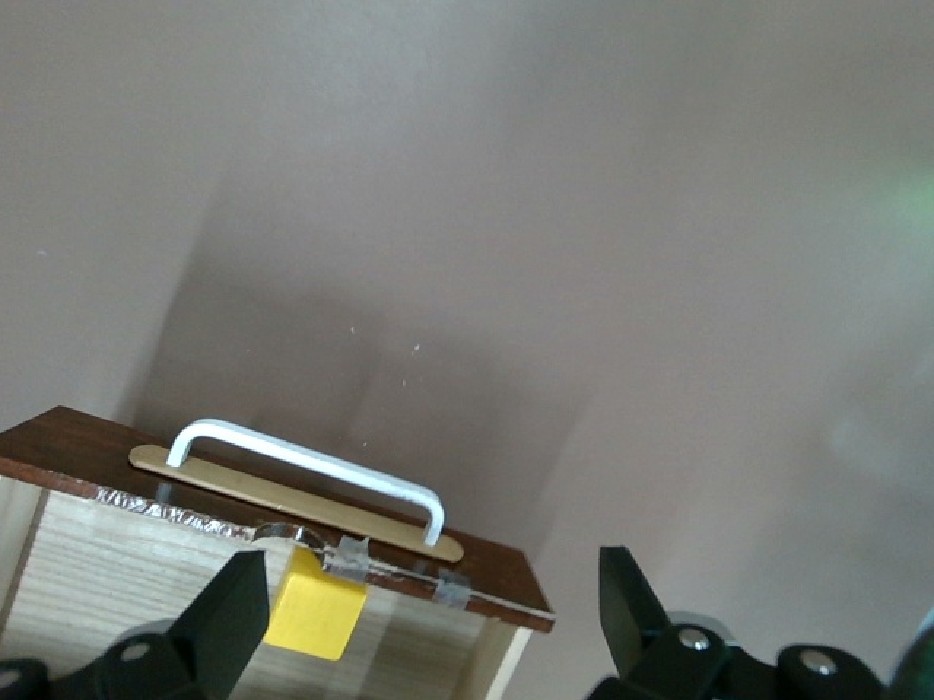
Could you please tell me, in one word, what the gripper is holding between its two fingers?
Nothing.
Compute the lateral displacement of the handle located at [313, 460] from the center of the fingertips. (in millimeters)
80 millimeters left
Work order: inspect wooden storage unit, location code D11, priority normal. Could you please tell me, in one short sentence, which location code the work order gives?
The work order gives the location code D11.
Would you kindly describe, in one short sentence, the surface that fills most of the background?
It is a plain, greyish surface with a few small pale specks.
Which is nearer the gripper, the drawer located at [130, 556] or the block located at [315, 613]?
the block
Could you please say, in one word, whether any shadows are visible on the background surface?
Yes.
